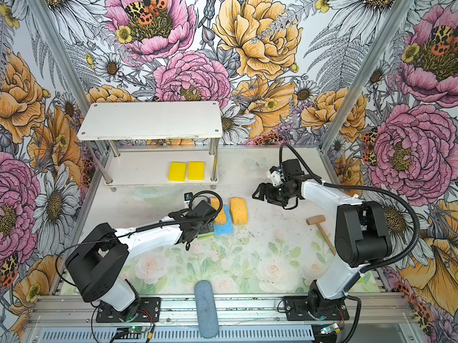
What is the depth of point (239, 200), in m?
0.997
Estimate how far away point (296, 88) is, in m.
1.028
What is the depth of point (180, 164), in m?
1.060
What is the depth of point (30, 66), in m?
0.751
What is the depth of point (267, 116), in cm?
114.3
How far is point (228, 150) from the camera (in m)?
1.262
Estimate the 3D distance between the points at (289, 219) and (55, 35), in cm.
114.4
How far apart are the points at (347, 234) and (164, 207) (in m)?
0.708
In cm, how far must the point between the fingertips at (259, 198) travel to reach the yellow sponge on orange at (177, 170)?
38.2
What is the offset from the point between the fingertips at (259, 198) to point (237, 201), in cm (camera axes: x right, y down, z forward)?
-9.0, 1.8, 3.5
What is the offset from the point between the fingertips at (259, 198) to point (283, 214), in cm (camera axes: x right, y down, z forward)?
10.9, 7.1, 2.8
